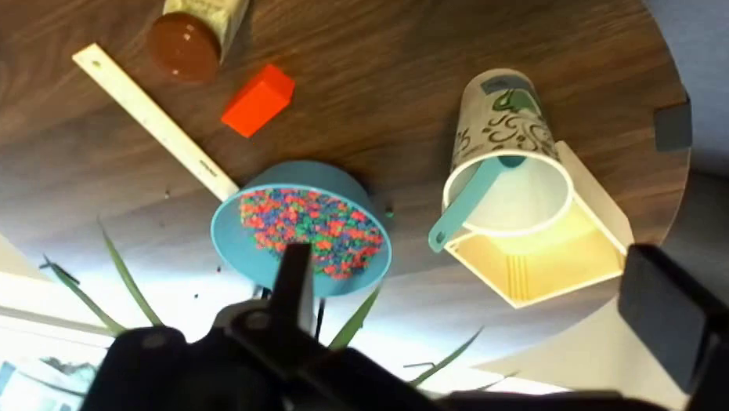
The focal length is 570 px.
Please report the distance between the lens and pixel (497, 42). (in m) 0.44 metres
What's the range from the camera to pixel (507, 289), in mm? 584 millimetres
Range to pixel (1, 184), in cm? 63 centimetres
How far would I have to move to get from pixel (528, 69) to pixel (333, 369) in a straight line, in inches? 16 inches
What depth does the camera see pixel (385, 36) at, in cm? 45 centimetres
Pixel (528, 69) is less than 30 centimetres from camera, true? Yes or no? No
